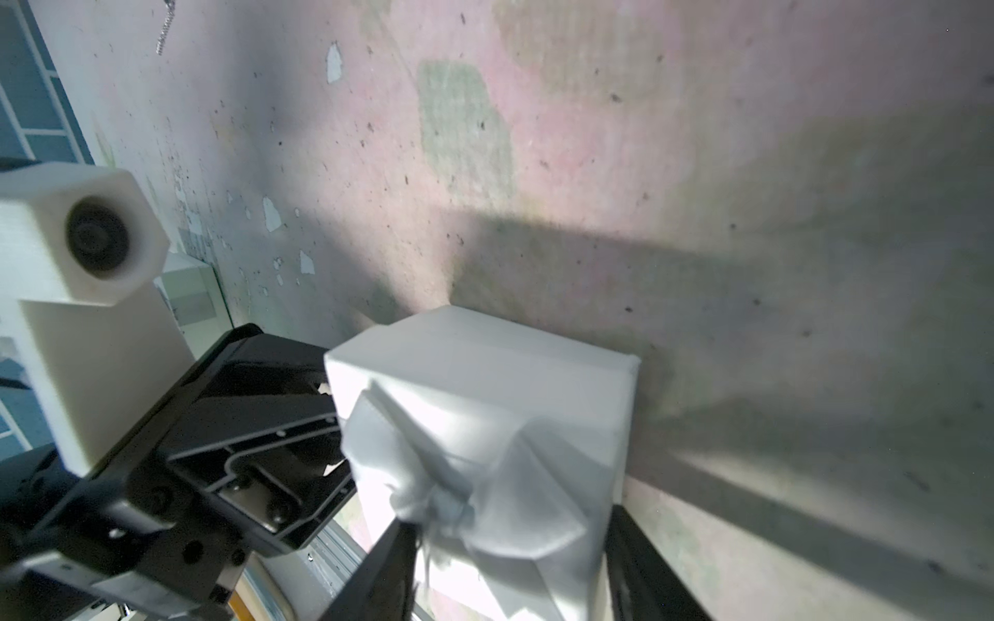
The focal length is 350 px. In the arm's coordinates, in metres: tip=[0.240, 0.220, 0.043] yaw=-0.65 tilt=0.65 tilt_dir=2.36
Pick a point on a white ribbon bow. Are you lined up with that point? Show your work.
White ribbon bow: pixel (525, 500)
Going straight down, the gripper lands at: (504, 521)
Error right in the picture ≈ 0.013 m
Error up in the picture ≈ 0.024 m
Picture right, in the arm's axes = (cos(yaw), sin(yaw)) = (cos(-0.65), sin(-0.65)) = (0.796, -0.605)
Picture up, in the arm's axes = (-sin(yaw), cos(yaw)) = (0.605, 0.796)
Move = error right × picture right + error up × picture up = 0.013 × (0.796, -0.605) + 0.024 × (0.605, 0.796) = (0.025, 0.011) m
New position = tip + move = (0.240, 0.220) + (0.025, 0.011) = (0.265, 0.231) m
Length of the move = √(0.025² + 0.011²) = 0.027 m
Lined up (within 0.02 m)? 0.027 ≥ 0.02, so no
